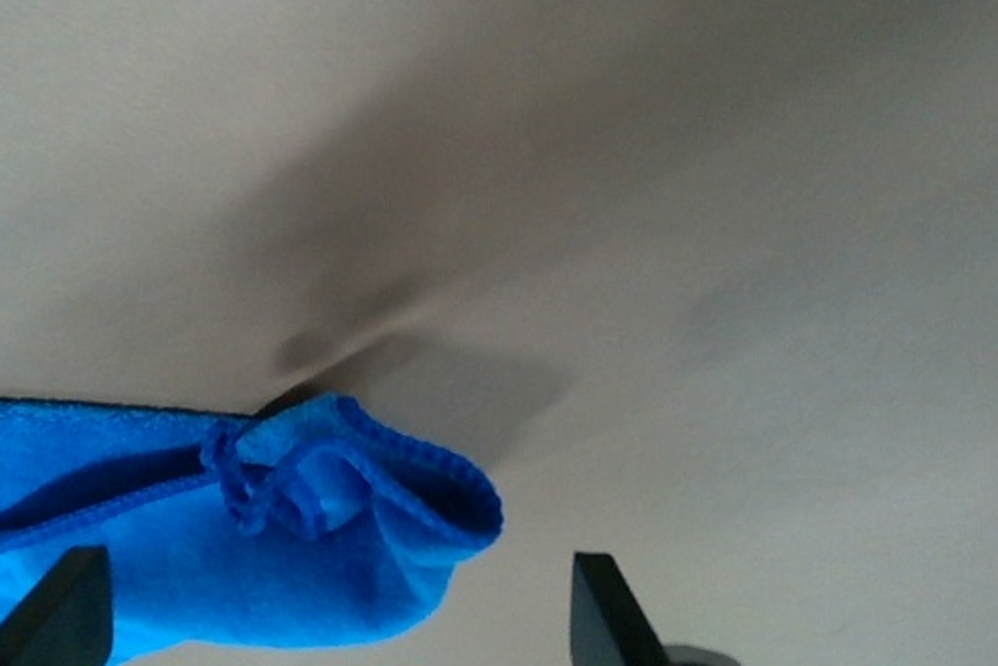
The distance from the fingertips to the towel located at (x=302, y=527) is 1.6 inches.
